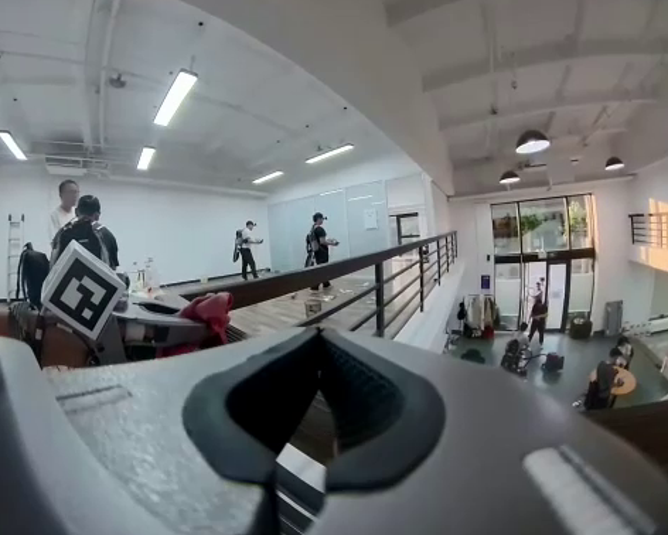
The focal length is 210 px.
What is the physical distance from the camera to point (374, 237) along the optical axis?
15.925 ft

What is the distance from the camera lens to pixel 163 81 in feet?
5.974

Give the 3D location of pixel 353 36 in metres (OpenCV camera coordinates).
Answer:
(0.181, -1.772, 1.069)

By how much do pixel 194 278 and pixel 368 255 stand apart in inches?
228.73

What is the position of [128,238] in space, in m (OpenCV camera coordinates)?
(-5.067, -0.473, 3.971)

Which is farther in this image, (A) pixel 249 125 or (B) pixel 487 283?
(B) pixel 487 283

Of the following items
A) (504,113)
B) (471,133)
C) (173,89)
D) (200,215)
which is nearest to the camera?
(173,89)

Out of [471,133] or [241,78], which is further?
[471,133]

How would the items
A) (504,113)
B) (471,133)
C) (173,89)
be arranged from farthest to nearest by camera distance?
1. (471,133)
2. (504,113)
3. (173,89)

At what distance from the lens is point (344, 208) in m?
5.146

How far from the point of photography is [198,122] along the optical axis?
3.147 meters

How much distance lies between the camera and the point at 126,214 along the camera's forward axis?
3.843 metres

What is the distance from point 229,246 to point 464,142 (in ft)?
24.166

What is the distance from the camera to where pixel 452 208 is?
6285mm

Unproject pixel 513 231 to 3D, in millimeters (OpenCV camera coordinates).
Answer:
(5621, -881, 5593)

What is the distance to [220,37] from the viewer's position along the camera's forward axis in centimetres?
140.3

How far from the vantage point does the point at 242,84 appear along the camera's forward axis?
93.56 inches

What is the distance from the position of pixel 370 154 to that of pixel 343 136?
0.813 m

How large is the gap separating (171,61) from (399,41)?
10.237 feet

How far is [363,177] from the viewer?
4825 mm

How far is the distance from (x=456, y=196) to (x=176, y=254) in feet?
27.465

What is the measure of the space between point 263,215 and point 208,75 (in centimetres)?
474.9

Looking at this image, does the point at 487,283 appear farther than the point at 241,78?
Yes
